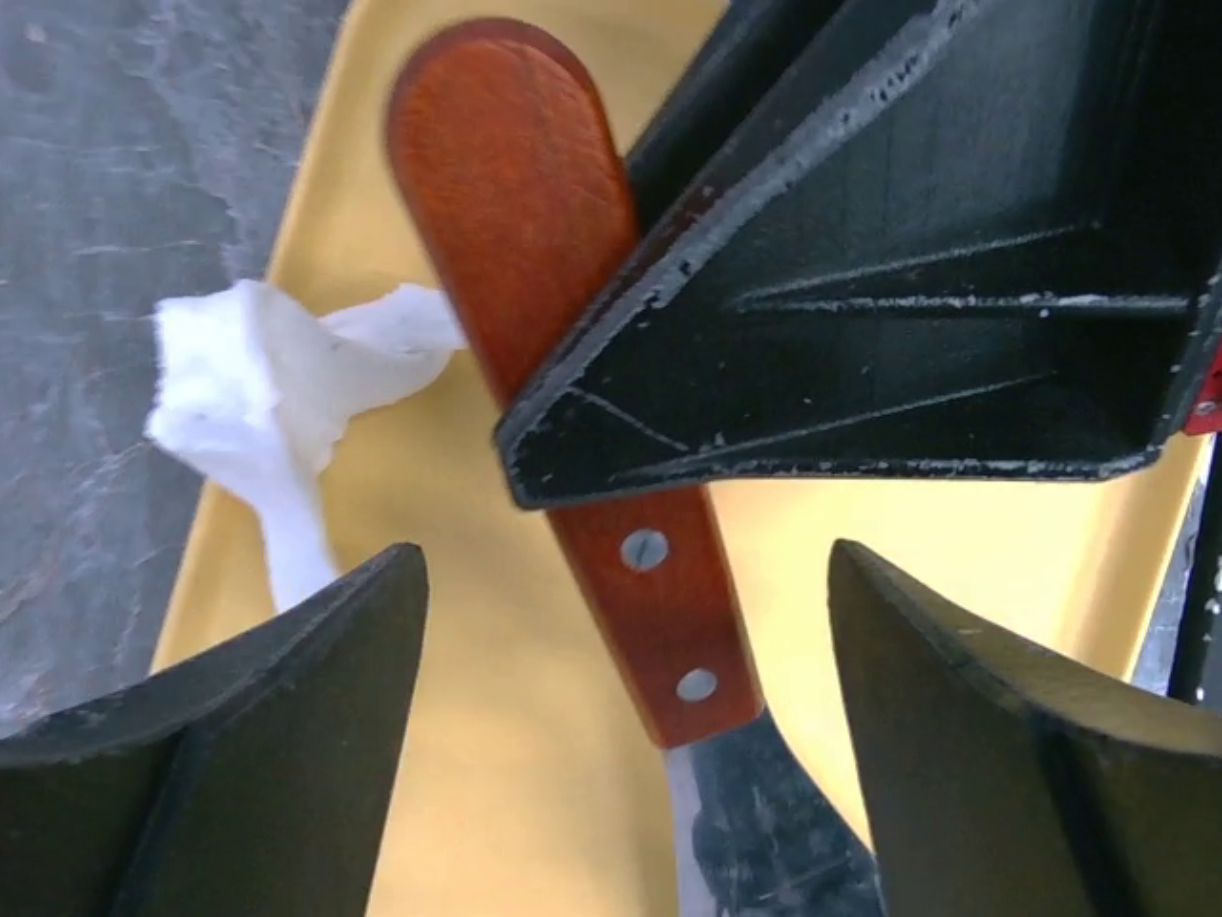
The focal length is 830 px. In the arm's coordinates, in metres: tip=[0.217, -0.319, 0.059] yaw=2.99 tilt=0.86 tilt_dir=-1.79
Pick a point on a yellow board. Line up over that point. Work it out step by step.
Yellow board: pixel (529, 831)
Going straight down, the gripper lands at: (625, 564)
Error right in the image ≈ -0.020 m
Error up in the image ≈ -0.073 m
Image right, in the arm's axes = (cos(yaw), sin(yaw)) = (cos(2.99), sin(2.99)) = (-0.989, 0.151)
Image up, in the arm's axes = (-sin(yaw), cos(yaw)) = (-0.151, -0.989)
Move = error right × image right + error up × image up = -0.020 × (-0.989, 0.151) + (-0.073) × (-0.151, -0.989) = (0.031, 0.069) m
New position = tip + move = (0.217, -0.319) + (0.031, 0.069) = (0.248, -0.250) m
Distance to move = √(0.031² + 0.069²) = 0.076 m
Already lined up (within 0.02 m)? 0.076 ≥ 0.02, so no
